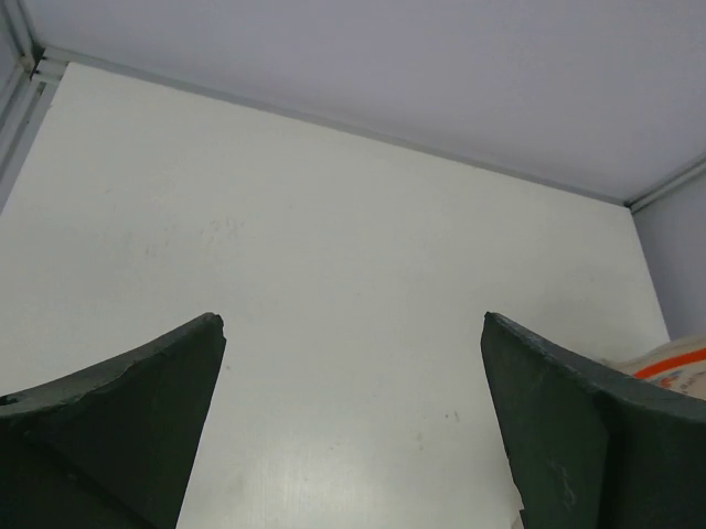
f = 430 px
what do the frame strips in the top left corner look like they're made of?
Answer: metal, probably aluminum
Compare the depth of the point at column 478, row 54 and the point at column 153, row 280. Which is farther?
Answer: the point at column 478, row 54
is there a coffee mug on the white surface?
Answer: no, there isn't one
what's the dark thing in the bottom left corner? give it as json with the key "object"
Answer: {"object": "gripper finger"}
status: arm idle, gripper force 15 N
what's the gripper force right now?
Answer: 15 N
